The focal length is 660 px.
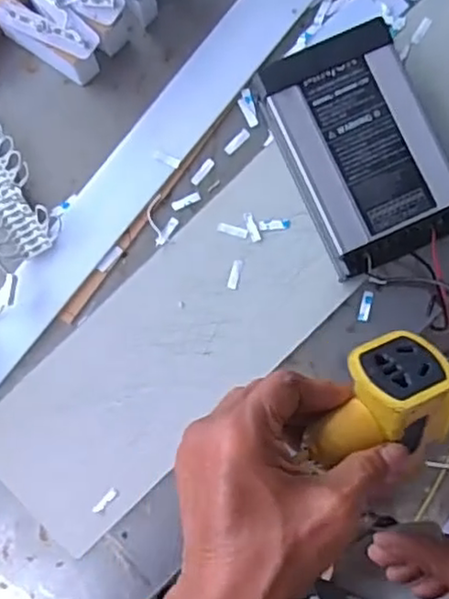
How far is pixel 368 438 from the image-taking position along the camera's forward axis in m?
0.343

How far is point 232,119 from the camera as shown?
1.882ft

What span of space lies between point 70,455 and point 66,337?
9.8 centimetres

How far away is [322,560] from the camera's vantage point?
0.951ft

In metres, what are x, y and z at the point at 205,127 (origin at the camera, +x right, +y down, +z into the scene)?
(-0.016, -0.146, 0.570)

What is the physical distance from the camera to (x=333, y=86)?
0.524 meters

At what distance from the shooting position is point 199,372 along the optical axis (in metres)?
0.550

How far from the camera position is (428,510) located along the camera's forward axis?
1275 millimetres

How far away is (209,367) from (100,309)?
0.341 ft

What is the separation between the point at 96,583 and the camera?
0.536 metres

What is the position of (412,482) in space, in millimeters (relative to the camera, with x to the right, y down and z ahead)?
(373, 363, 1293)

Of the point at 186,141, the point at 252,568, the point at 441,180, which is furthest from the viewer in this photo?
the point at 186,141

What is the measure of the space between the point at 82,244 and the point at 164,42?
0.626ft

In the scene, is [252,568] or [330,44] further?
[330,44]

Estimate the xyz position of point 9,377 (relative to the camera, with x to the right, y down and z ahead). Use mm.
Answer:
(-179, 65, 551)

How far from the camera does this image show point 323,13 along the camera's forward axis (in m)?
0.580

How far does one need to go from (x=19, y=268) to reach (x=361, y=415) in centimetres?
32.8

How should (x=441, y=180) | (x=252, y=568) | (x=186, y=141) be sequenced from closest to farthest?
(x=252, y=568) → (x=441, y=180) → (x=186, y=141)

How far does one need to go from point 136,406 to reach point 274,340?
0.415ft

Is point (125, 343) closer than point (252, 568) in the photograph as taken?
No

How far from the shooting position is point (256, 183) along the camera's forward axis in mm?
568

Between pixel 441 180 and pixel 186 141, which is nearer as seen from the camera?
pixel 441 180

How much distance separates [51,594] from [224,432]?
32.3cm
